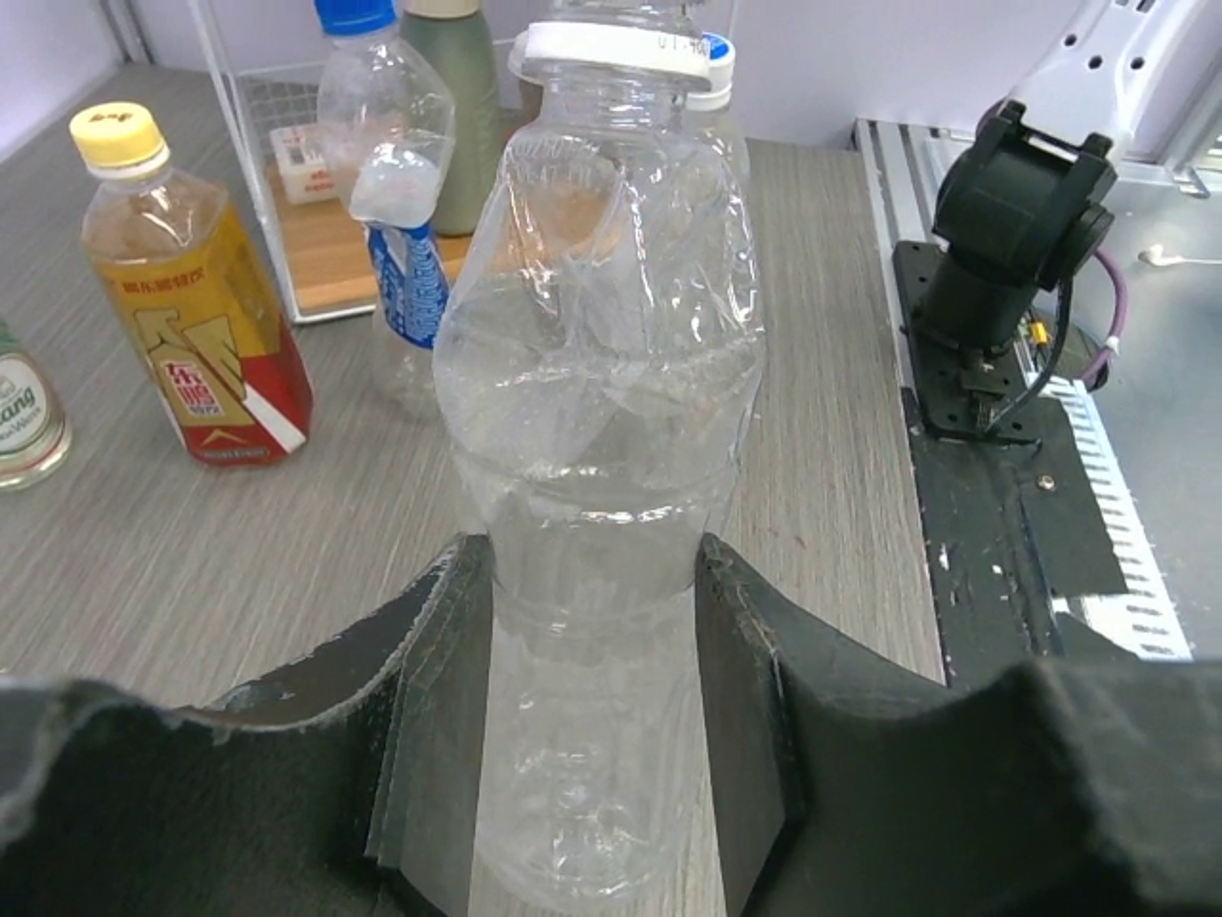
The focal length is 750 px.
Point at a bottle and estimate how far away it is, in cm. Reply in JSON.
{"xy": [167, 243], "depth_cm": 31.2}
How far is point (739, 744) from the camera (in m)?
0.10
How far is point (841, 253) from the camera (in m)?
0.58
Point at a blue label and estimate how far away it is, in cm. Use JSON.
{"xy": [413, 287], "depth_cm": 37.4}
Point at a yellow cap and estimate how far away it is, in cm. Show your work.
Position in the image: (117, 134)
Opposite edges: (79, 147), (155, 123)
Span in pixels = √((155 − 79)² + (147 − 123)²) = 80 px
True span ≈ 2.9 cm
Distance from the camera = focal length × true span / span in pixels = 750 × 2.9 / 80 = 27.2 cm
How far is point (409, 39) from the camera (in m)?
0.46
